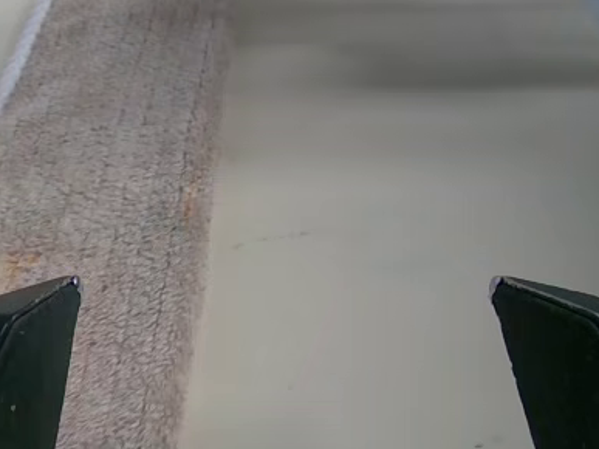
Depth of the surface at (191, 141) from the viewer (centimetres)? 26.2 cm.
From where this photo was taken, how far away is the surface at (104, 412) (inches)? 7.2 in.
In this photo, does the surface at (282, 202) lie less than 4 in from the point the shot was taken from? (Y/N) N.
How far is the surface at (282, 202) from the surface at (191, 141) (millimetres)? 51 mm.
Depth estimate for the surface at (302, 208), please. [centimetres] 24.3 cm.
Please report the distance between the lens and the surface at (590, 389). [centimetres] 7.9 cm.
